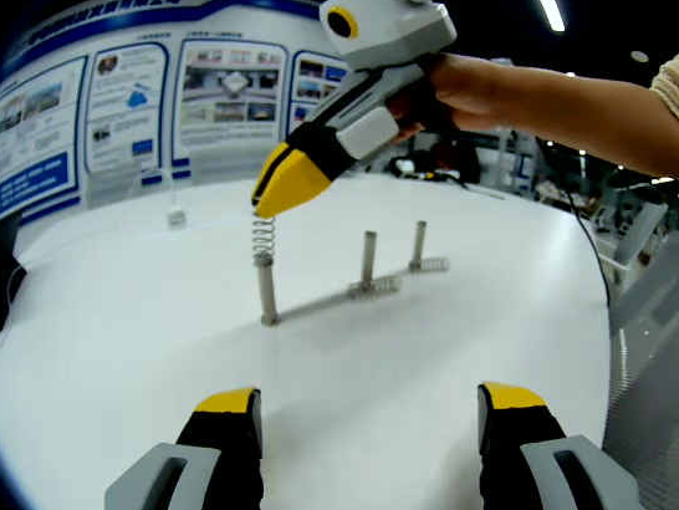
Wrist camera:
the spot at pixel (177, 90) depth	1.422 m.
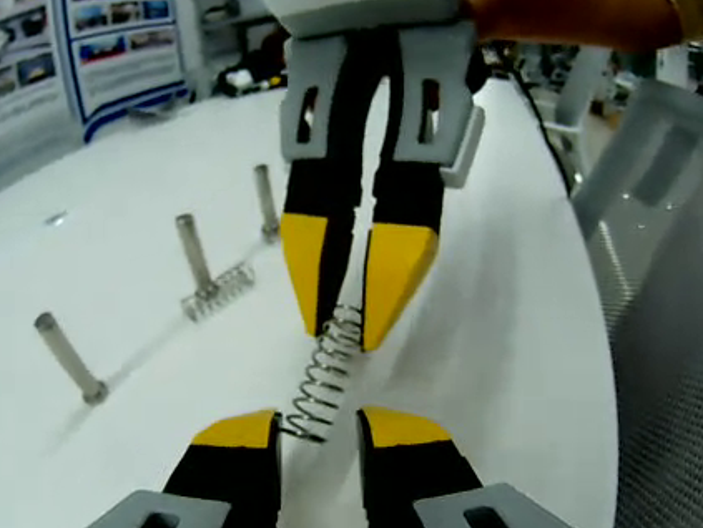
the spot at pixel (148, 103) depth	2.018 m.
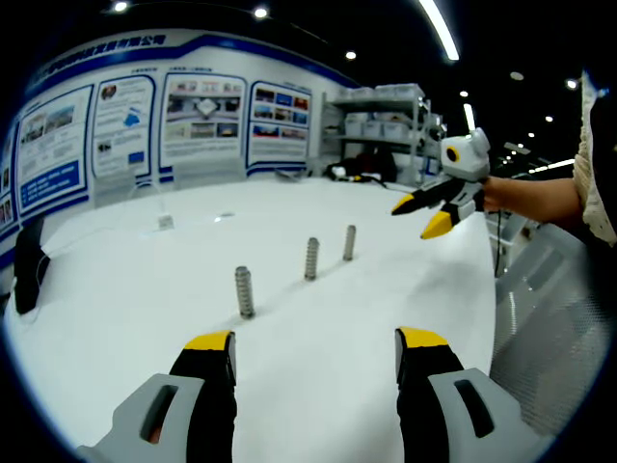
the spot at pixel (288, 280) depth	0.265 m.
